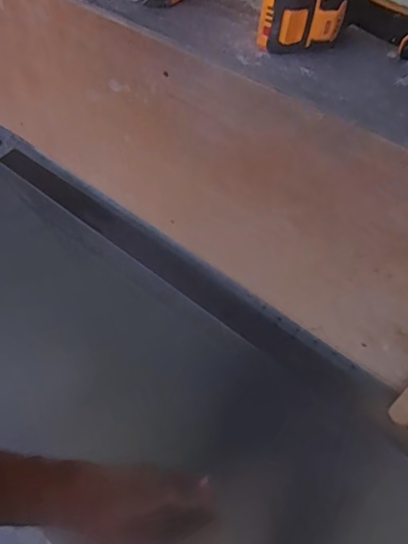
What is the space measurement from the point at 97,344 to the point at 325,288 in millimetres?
1601

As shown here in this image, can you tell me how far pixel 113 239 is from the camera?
0.936m

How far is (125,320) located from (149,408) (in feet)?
1.309

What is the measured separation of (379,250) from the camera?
55.3cm

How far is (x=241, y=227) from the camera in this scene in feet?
2.324

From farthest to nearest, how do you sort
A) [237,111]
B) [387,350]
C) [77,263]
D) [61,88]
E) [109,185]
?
[77,263]
[109,185]
[61,88]
[387,350]
[237,111]

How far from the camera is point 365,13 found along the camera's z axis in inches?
20.41

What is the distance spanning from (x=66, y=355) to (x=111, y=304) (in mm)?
311

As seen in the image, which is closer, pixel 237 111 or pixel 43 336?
pixel 237 111

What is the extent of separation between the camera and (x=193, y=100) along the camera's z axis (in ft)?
1.923

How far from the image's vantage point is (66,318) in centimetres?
208.3

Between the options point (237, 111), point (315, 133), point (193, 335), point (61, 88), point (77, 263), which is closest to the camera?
point (315, 133)

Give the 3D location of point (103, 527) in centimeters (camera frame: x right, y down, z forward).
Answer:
(-9.5, 23.6, 47.2)

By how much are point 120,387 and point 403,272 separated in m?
1.751

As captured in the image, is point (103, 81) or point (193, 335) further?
point (193, 335)

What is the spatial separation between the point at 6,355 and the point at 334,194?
1885 mm

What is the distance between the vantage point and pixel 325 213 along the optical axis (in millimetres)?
575

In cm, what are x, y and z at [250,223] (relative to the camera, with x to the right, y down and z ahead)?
(6.2, -6.8, 68.8)

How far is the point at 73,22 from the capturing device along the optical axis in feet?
2.006

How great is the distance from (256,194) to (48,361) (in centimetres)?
172.9

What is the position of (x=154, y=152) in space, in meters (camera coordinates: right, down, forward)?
(-0.078, -0.183, 0.738)

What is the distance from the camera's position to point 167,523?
49.6cm

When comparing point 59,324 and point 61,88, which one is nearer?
point 61,88
